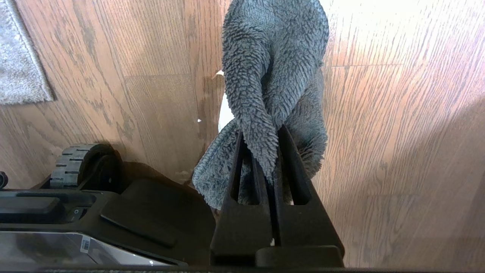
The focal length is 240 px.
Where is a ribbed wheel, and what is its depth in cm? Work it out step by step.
Pixel: (80, 154)
Edge pixels: (65, 149), (86, 173)
Span in the image = √((86 - 65)² + (173 - 149)²) = 32 px
Actual span ≈ 6.1 cm
Distance = focal length · actual span / span in the image = 240 · 6.1 / 32 = 45.8 cm
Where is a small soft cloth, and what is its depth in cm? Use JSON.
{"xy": [24, 86], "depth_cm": 45.2}
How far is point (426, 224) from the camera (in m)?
0.635
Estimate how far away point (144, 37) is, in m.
0.424
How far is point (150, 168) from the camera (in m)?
0.561
